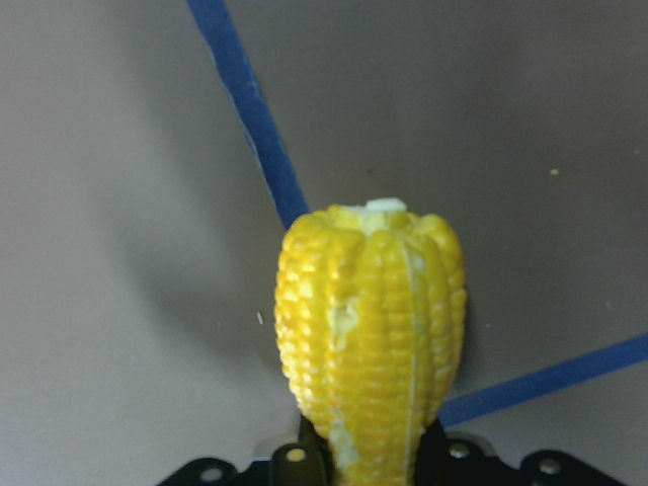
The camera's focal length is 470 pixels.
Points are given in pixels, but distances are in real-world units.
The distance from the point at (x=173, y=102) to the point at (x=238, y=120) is 2cm.
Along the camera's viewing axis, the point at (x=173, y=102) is 15cm out.
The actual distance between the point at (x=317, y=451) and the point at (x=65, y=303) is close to 10cm.
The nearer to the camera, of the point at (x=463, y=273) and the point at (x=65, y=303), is the point at (x=463, y=273).
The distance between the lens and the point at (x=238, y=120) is 15cm.
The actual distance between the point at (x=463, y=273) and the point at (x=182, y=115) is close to 10cm.
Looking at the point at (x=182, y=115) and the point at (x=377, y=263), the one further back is the point at (x=182, y=115).
